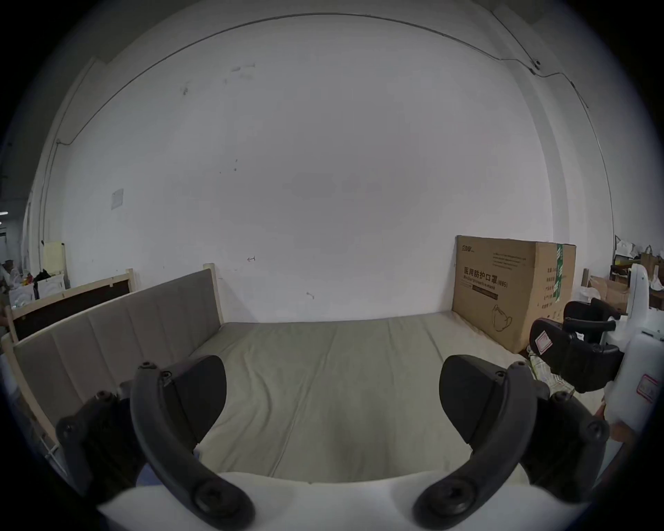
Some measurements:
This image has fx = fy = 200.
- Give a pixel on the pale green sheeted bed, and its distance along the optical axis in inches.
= (322, 366), 27.7 inches
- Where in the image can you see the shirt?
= No shirt in this image
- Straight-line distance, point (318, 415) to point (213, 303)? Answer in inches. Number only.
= 34.7
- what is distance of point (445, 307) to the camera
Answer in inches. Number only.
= 45.6
